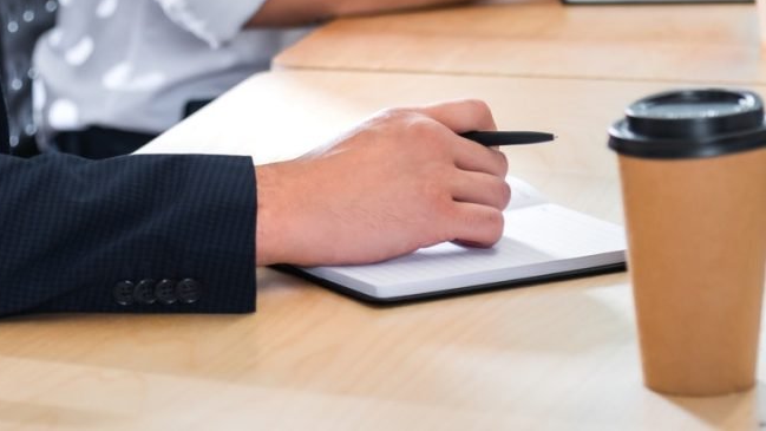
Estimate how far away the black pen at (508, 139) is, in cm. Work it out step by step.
Opposite edges: (461, 136), (555, 136)
Actual size parallel to the image plane: about 6.2 cm
Size in the image = 555 - 461 = 94 px
Focal length: about 4400 px
Distance = focal length * actual size / size in the image = 4400 * 6.2 / 94 = 290.2 cm
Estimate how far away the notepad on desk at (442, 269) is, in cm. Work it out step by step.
Opposite edges: (289, 271), (608, 221)
Actual size parallel to the image plane: about 20.5 cm
Size in the image = sqrt((608 - 289)^2 + (271 - 221)^2) = 323 px
Distance = focal length * actual size / size in the image = 4400 * 20.5 / 323 = 279.3 cm
